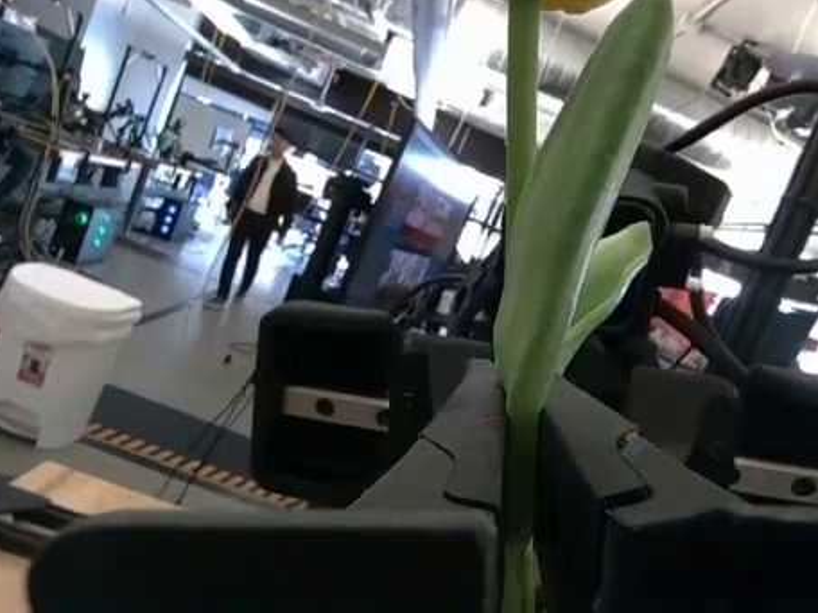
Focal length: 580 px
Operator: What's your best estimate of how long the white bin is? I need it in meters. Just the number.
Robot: 0.661
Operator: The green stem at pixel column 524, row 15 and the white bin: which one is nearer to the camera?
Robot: green stem
